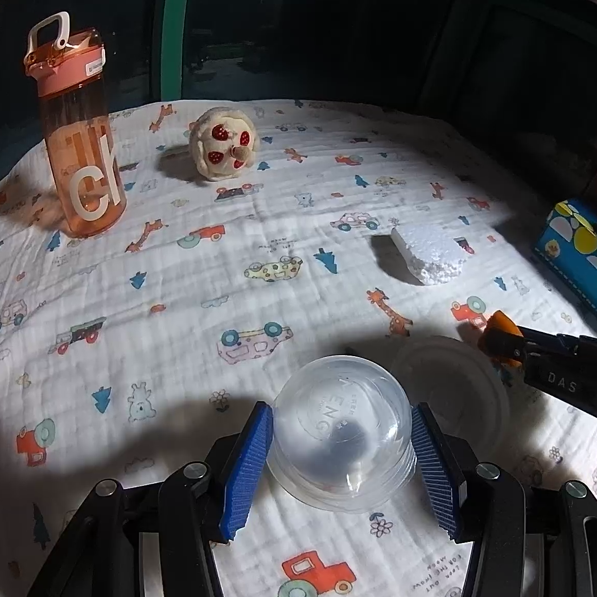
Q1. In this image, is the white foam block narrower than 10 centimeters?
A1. yep

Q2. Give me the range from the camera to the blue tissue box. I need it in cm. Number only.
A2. 30.8

